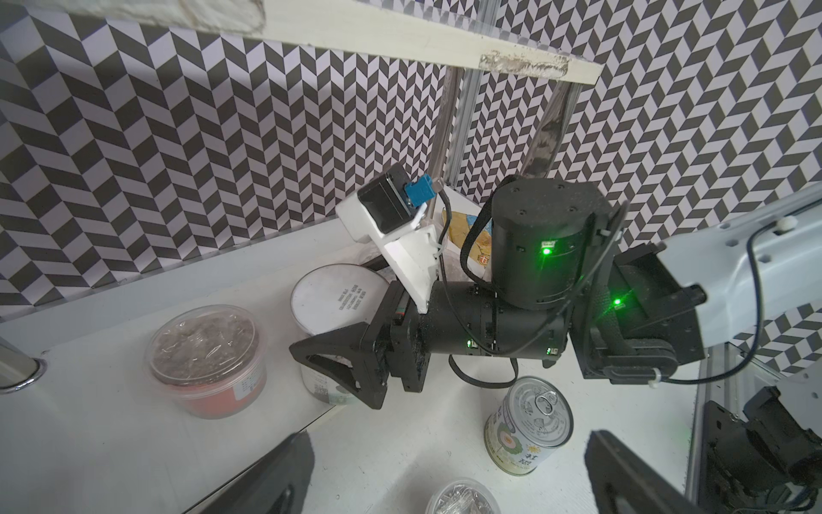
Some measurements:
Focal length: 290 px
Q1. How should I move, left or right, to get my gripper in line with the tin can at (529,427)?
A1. right

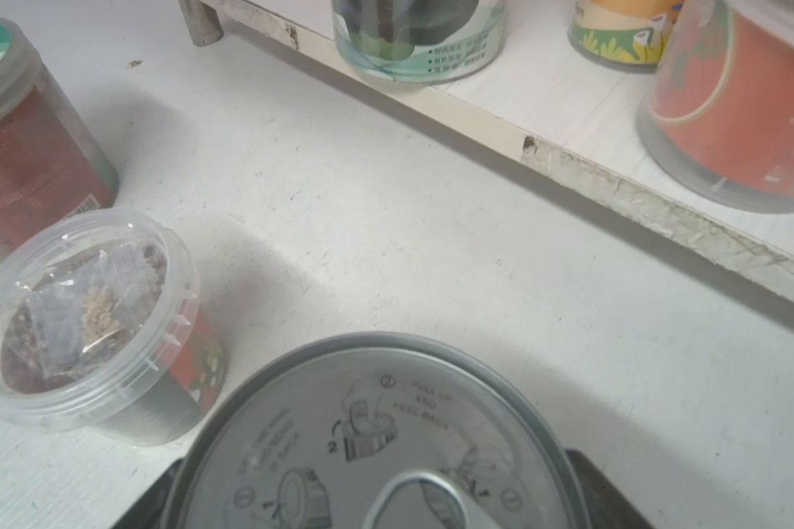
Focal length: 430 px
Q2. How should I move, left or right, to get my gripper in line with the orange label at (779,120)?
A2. right

